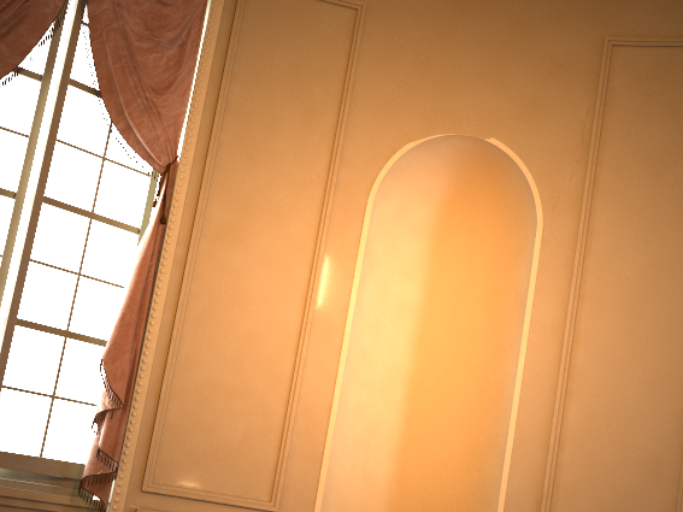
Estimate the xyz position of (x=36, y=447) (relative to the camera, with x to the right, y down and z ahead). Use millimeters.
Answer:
(-1500, 944, 5265)

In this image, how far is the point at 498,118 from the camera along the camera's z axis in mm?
5906

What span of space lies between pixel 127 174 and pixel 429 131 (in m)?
1.64

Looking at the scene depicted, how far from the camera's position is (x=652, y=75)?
5.77 meters

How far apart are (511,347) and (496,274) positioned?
0.48 m

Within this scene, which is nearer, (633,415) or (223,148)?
(633,415)

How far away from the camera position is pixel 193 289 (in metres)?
5.54

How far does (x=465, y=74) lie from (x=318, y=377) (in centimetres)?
187

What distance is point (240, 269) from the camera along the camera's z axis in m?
5.62

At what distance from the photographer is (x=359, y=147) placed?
19.3 feet

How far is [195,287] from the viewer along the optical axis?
5541 mm

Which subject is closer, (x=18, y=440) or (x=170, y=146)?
(x=18, y=440)

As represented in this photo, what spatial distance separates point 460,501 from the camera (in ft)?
19.0

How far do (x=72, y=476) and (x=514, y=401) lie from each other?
7.51 feet

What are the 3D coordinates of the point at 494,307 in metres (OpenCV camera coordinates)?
(0.86, 0.29, 6.00)

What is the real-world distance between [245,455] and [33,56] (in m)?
2.23

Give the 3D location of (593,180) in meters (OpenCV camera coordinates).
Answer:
(1.34, -0.40, 5.70)

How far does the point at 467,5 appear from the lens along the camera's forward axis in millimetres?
6074

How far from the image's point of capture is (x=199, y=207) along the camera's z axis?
5592mm

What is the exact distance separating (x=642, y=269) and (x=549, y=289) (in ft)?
1.60

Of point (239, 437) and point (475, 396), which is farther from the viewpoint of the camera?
point (475, 396)
